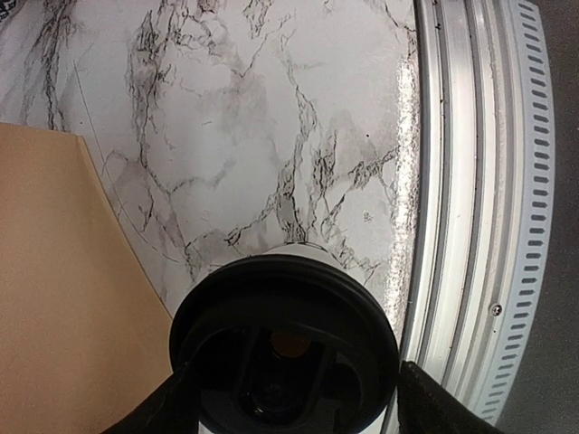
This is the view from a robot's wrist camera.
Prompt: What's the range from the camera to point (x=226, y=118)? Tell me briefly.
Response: Estimated at 0.202 m.

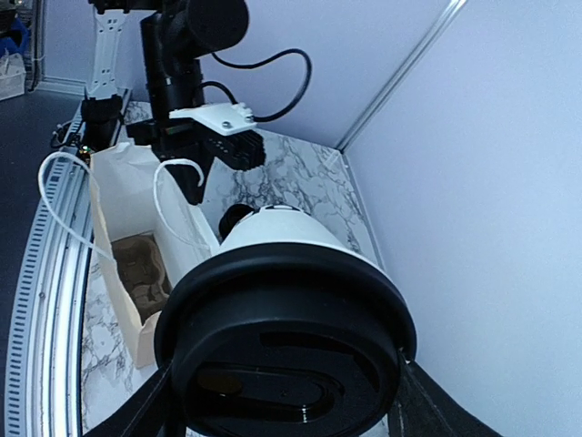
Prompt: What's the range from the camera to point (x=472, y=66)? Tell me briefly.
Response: Estimated at 0.647 m.

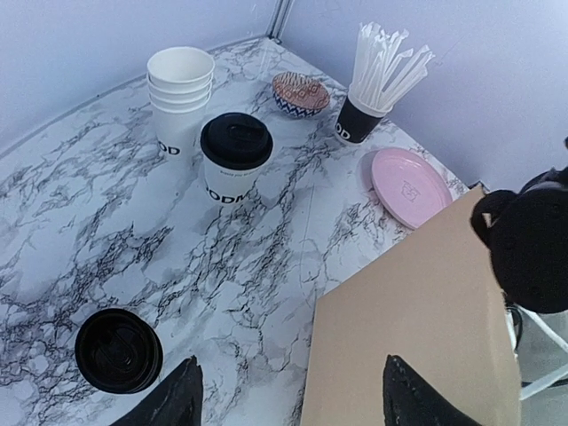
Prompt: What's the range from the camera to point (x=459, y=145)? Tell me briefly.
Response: Estimated at 0.682 m.

